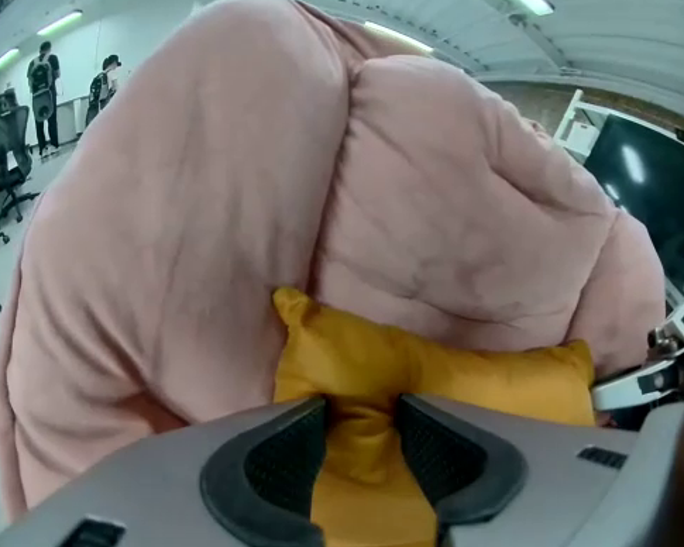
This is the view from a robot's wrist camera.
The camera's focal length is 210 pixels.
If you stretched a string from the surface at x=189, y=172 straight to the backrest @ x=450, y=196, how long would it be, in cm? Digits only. 15.7
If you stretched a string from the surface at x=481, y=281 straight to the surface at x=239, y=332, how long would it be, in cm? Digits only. 19.3
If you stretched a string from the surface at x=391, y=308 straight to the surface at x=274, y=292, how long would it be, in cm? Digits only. 10.6
